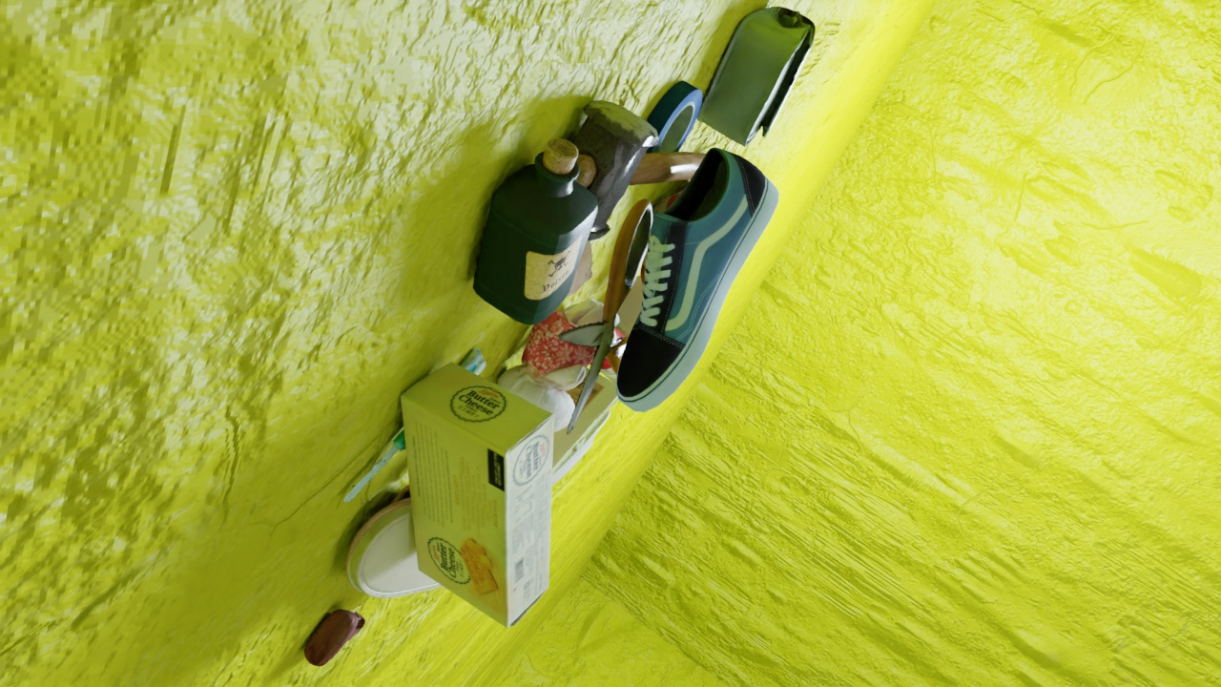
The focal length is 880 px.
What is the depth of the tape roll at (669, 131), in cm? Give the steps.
Endpoints: (685, 81), (657, 183)
Actual span ≈ 9.8 cm
Apparent span = sqrt((685 - 657)^2 + (183 - 81)^2) = 106 px
Depth = focal length * actual span / apparent span = 880 * 9.8 / 106 = 81.4 cm
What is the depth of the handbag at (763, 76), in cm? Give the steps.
Endpoints: (787, 8), (724, 135)
Actual span ≈ 14.6 cm
Apparent span = sqrt((787 - 724)^2 + (135 - 8)^2) = 142 px
Depth = focal length * actual span / apparent span = 880 * 14.6 / 142 = 90.5 cm
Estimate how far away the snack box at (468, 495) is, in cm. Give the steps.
Endpoints: (476, 374), (476, 607)
Actual span ≈ 18.7 cm
Apparent span = 607 - 374 = 233 px
Depth = focal length * actual span / apparent span = 880 * 18.7 / 233 = 70.6 cm
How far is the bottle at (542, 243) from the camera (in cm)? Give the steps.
Endpoints: (566, 139), (506, 314)
Actual span ≈ 12.6 cm
Apparent span = sqrt((566 - 506)^2 + (314 - 139)^2) = 185 px
Depth = focal length * actual span / apparent span = 880 * 12.6 / 185 = 59.9 cm
